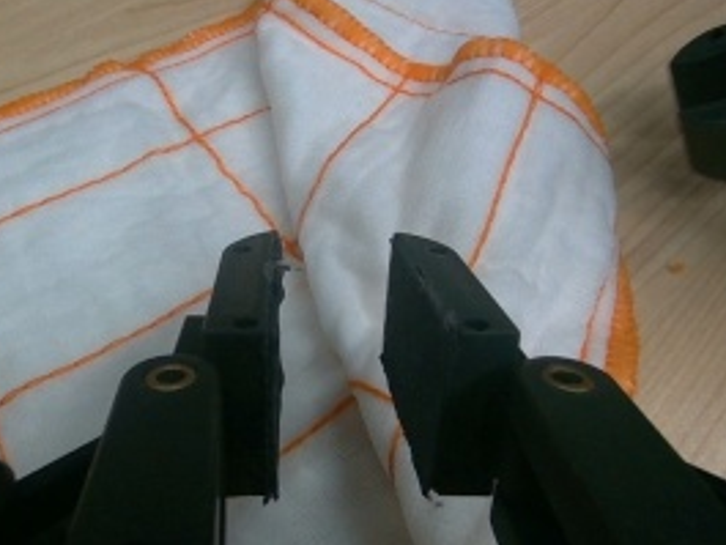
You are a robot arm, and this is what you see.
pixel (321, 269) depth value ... 0.143 meters
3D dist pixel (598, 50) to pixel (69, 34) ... 0.181 meters
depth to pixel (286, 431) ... 0.135 meters
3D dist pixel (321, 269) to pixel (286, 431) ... 0.038 meters
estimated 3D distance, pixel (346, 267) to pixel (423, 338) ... 0.056 meters
